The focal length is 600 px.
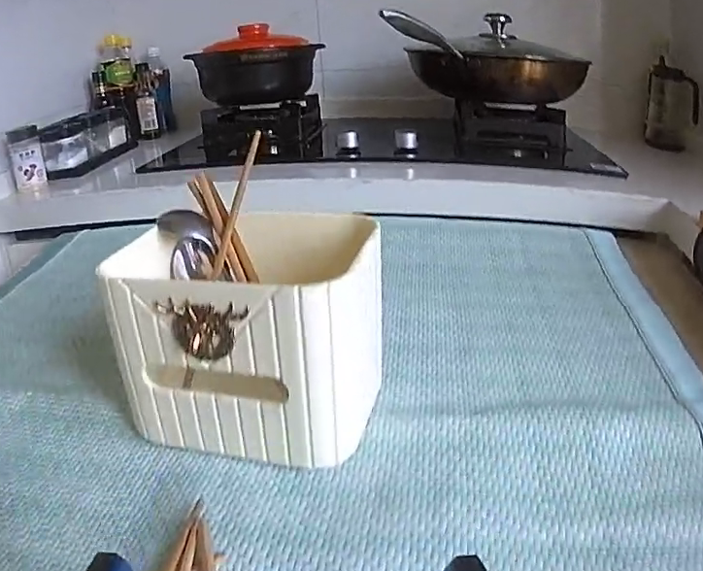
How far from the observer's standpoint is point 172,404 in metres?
0.362

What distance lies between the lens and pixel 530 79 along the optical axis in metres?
0.876

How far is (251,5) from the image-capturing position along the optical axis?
1227mm

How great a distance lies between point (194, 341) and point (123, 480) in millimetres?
113

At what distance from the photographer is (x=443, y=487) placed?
340 mm

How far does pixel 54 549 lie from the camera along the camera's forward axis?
29.4 cm

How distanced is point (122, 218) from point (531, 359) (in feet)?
2.026

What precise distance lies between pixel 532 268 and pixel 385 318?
0.208 metres

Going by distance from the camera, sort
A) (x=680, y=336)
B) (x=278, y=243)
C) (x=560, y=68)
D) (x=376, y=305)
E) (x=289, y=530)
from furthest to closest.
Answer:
(x=560, y=68) > (x=680, y=336) > (x=278, y=243) > (x=376, y=305) > (x=289, y=530)

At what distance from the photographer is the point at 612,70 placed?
1182mm

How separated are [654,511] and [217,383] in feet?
0.928

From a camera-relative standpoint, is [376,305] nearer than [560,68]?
Yes

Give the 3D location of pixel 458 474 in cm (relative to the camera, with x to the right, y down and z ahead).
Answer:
(6.8, 11.4, 35.3)

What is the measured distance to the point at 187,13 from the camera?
1.241 metres

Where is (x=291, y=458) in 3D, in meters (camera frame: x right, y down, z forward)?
(-0.036, 0.106, 0.356)

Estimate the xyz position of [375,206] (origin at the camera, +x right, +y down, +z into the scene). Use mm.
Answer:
(32, -104, 782)

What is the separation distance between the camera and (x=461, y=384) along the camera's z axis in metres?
0.445

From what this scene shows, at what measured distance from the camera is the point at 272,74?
980mm

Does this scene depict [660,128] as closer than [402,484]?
No

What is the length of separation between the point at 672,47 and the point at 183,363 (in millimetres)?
1273

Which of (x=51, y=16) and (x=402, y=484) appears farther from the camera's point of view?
(x=51, y=16)

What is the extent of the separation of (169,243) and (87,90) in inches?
37.79

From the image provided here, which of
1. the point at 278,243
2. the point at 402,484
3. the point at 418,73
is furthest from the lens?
the point at 418,73
